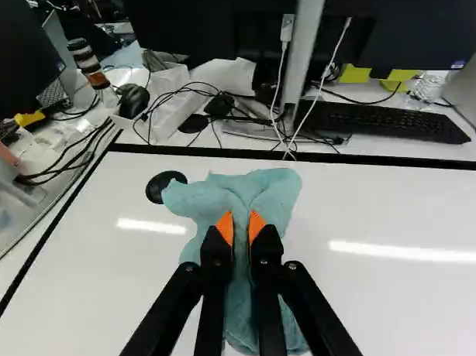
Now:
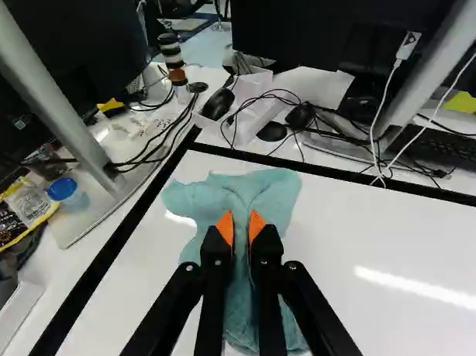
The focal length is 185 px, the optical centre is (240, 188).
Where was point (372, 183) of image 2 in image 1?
[284, 158]
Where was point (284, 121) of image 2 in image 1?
[204, 113]
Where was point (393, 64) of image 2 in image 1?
[281, 47]
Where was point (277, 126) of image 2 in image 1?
[197, 118]
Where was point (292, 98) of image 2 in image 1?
[210, 90]
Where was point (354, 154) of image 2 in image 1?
[266, 134]
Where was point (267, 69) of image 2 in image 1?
[181, 63]
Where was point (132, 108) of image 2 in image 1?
[55, 119]
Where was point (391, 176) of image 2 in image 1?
[296, 149]
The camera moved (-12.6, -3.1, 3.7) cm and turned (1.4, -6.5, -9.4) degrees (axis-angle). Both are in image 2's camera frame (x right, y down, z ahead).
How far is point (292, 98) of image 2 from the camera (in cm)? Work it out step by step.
Match in image 1: (210, 90)
Lens distortion: small
With the camera's turn undone = (210, 90) rotated by (-1.4, 6.5, 9.4) degrees = (247, 95)
Parallax in x = 247 - 292 = -45 px
Pixels from centre = 247 - 240 = 7 px
Depth = (focal length × move right - pixels from centre × move ahead) / parallax = (185 × (-12.6) - 7 × 3.7) / (-45) = (-2331 - 25.9) / (-45) = -2356.9 / (-45) = 52.4 cm
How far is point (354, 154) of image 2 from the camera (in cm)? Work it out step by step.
Match in image 1: (266, 134)
Lens distortion: small
With the camera's turn undone = (266, 134) rotated by (-1.4, 6.5, 9.4) degrees = (296, 144)
Parallax in x = 296 - 354 = -58 px
Pixels from centre = 296 - 240 = 56 px
Depth = (focal length × move right - pixels from centre × move ahead) / parallax = (185 × (-12.6) - 56 × 3.7) / (-58) = (-2331 - 207.2) / (-58) = -2538.2 / (-58) = 43.8 cm
